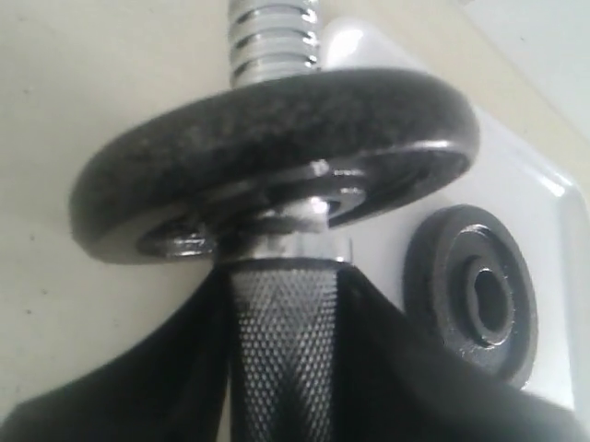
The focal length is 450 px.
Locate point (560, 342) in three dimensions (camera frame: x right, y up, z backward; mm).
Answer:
(153, -81, -263)

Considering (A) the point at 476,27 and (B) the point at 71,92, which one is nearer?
(B) the point at 71,92

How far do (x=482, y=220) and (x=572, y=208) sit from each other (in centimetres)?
13.9

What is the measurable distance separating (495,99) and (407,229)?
0.141 meters

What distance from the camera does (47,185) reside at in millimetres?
122

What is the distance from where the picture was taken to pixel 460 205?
8.15 inches

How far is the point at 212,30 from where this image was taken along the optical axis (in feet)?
0.547

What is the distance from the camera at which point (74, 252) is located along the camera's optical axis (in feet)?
0.400

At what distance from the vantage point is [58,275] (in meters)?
0.118

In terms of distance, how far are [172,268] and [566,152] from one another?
309mm

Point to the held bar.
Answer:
[281, 350]

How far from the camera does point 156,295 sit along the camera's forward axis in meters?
0.132

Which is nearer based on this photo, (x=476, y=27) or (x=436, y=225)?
(x=436, y=225)

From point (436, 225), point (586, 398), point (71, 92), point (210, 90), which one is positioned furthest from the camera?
point (586, 398)

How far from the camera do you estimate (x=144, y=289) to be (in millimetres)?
130

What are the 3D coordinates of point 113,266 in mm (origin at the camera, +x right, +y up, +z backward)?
(-50, -18, -127)

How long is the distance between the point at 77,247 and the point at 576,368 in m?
0.277

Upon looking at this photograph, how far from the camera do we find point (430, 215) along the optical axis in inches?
7.99
